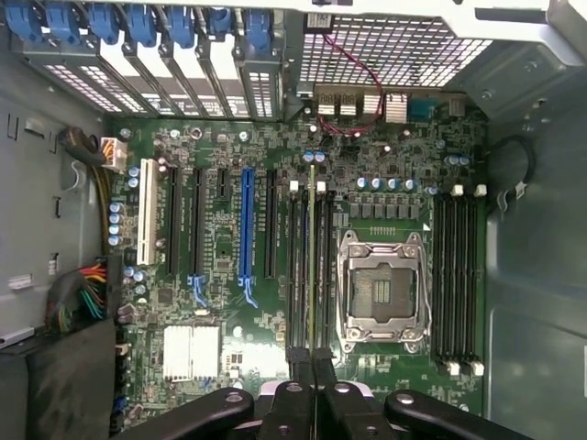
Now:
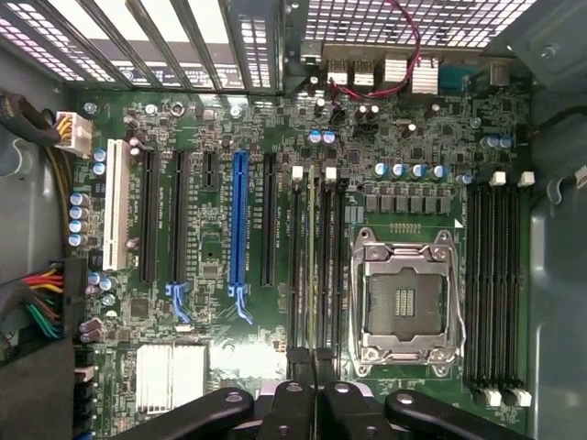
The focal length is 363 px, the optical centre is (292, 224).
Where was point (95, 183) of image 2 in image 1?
[130, 194]
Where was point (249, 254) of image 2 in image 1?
[254, 252]
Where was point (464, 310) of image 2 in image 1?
[431, 298]
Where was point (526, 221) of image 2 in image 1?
[482, 224]
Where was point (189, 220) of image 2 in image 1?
[206, 224]
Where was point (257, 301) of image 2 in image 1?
[261, 290]
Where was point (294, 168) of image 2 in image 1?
[291, 182]
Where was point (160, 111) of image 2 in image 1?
[181, 135]
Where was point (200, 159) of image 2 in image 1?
[214, 174]
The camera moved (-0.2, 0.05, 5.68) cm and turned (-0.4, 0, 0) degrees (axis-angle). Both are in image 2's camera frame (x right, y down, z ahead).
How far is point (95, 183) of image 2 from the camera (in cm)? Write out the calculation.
Same point in image 1: (130, 194)
Lens distortion: small
Without the rotation = (130, 194) rotated by (0.4, 0, 0) degrees = (130, 191)
Parallax in x = 130 - 95 = 35 px
Pixels from centre = 130 - 292 = -162 px
Depth = (focal length × move right - pixels from centre × move ahead) / parallax = (363 × (-0.2) - (-162) × 5.68) / 35 = (-72.6 - (-920.16)) / 35 = 847.56 / 35 = 24.2 cm
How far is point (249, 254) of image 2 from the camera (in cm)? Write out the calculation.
Same point in image 1: (254, 252)
Lens distortion: small
Without the rotation = (254, 252) rotated by (0.4, 0, 0) degrees = (254, 249)
Parallax in x = 254 - 249 = 5 px, too small to triangulate
Estimated depth ≈ 25.2 cm
